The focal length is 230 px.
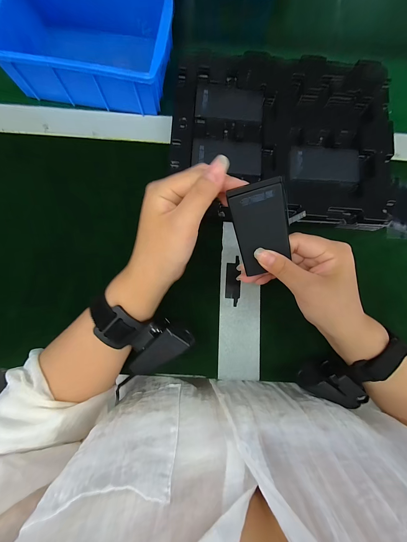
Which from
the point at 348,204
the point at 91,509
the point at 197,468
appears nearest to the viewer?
the point at 91,509

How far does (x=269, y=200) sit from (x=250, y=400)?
0.198m

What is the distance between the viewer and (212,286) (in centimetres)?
28.5

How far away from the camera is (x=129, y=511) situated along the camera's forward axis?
0.487 ft

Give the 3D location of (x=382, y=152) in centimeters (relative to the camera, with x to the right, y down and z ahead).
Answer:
(22.3, -14.7, 28.2)

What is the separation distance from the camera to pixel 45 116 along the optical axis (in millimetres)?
313

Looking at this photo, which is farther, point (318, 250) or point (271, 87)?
point (271, 87)

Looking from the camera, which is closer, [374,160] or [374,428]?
[374,428]

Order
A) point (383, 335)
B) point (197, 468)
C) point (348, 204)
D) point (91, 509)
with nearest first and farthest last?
point (91, 509) < point (197, 468) < point (383, 335) < point (348, 204)

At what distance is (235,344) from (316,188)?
0.219 metres

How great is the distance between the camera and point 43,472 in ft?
0.572

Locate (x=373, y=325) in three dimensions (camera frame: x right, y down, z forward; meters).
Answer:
(0.162, 0.052, 0.216)

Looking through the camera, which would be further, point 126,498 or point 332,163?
point 332,163

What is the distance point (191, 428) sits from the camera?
0.200 metres

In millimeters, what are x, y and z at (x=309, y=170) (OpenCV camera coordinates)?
(133, -126, 284)

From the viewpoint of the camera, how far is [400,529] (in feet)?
0.458

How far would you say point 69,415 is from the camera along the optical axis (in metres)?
0.201

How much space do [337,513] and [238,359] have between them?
0.479 ft

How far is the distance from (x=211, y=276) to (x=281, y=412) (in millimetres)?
160

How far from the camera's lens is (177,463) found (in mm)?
176

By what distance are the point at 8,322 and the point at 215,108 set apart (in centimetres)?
37.6

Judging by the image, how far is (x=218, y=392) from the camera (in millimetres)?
242

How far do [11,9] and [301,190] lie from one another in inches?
16.83
